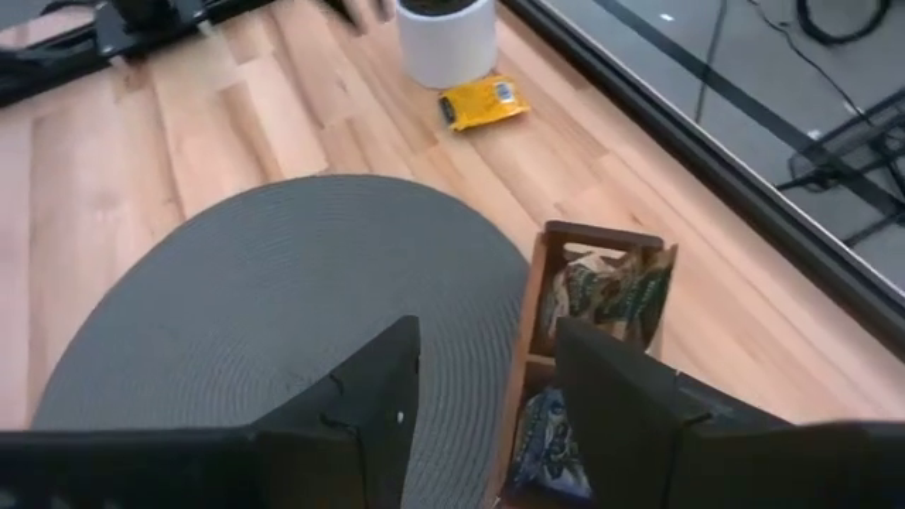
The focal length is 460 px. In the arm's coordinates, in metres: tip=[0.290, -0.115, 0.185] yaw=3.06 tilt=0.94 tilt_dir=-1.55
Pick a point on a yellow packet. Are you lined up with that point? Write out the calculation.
Yellow packet: pixel (482, 101)
Going straight down, the gripper lands at: (509, 448)
Offset right in the picture: about -0.006 m
Offset up in the picture: about 0.307 m
Picture right, in the arm's axes = (cos(yaw), sin(yaw)) = (cos(3.06), sin(3.06)) = (-0.997, 0.082)
Picture up, in the arm's axes = (-sin(yaw), cos(yaw)) = (-0.082, -0.997)
Move = offset right * picture right + offset up * picture up = -0.006 * (-0.997, 0.082) + 0.307 * (-0.082, -0.997) = (-0.019, -0.307) m
Goal = tip + move = (0.290, -0.115) + (-0.019, -0.307) = (0.271, -0.422) m
Length of the move = sqrt((-0.019)^2 + (-0.307)^2) = 0.308 m
Lined up (within 0.02 m)? 0.308 >= 0.02, so no
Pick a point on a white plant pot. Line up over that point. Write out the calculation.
White plant pot: pixel (447, 41)
Going straight down, the gripper lands at: (509, 448)
Offset right in the picture: about -0.033 m
Offset up in the picture: about 0.336 m
Picture right, in the arm's axes = (cos(yaw), sin(yaw)) = (cos(3.06), sin(3.06)) = (-0.997, 0.082)
Picture up, in the arm's axes = (-sin(yaw), cos(yaw)) = (-0.082, -0.997)
Move = offset right * picture right + offset up * picture up = -0.033 * (-0.997, 0.082) + 0.336 * (-0.082, -0.997) = (0.005, -0.338) m
Goal = tip + move = (0.290, -0.115) + (0.005, -0.338) = (0.295, -0.453) m
Length of the move = sqrt(0.005^2 + (-0.338)^2) = 0.338 m
Already lined up (within 0.02 m)? 0.338 >= 0.02, so no
